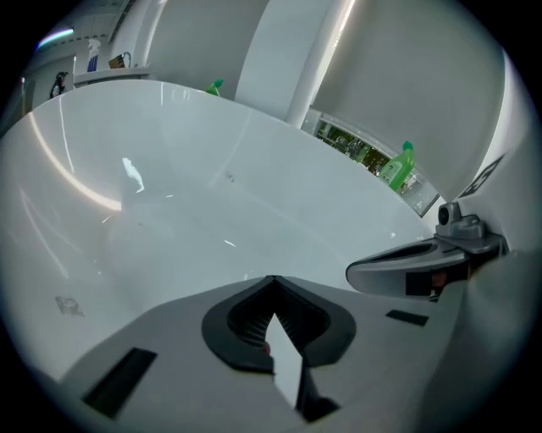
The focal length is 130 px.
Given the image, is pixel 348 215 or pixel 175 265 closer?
pixel 348 215

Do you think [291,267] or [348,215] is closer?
[348,215]

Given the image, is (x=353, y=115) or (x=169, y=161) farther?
(x=169, y=161)

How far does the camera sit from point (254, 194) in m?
0.356

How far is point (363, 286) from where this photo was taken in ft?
0.293

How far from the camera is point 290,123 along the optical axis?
13.73 inches

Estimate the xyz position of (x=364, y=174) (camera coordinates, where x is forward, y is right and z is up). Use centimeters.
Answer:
(22.1, 19.0, 8.3)

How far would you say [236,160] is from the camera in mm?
340

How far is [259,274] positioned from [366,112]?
0.649 meters

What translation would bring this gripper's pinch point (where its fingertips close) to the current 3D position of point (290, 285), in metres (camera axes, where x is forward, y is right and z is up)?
(-0.023, 0.006, 0.001)

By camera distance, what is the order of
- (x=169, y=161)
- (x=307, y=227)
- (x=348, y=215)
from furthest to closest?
(x=169, y=161) → (x=307, y=227) → (x=348, y=215)

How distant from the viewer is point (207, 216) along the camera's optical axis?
0.432 meters

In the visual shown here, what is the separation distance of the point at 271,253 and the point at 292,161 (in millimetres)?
264

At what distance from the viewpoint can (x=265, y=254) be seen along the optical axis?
38.5 cm

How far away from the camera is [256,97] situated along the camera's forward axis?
0.300 m

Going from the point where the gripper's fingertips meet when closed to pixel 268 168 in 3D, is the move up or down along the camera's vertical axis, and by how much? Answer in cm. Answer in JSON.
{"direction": "up", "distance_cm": 17.1}

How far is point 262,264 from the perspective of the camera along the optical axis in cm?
38.2

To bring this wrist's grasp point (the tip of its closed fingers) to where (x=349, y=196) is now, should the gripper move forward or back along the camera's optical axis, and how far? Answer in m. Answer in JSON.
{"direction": "forward", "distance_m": 0.138}

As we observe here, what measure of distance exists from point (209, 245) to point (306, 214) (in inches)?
12.72

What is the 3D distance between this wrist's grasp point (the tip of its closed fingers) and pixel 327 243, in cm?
23.0

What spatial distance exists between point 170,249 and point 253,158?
0.388 m

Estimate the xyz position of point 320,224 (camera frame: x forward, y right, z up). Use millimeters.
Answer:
(299, 120, -23)

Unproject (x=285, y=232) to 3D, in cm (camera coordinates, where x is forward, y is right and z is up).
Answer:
(35.0, 4.0, -5.0)

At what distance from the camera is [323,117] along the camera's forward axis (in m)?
0.396

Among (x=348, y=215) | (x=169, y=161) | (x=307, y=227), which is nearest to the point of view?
(x=348, y=215)

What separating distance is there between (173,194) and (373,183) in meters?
0.662

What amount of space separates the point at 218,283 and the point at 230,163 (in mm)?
358
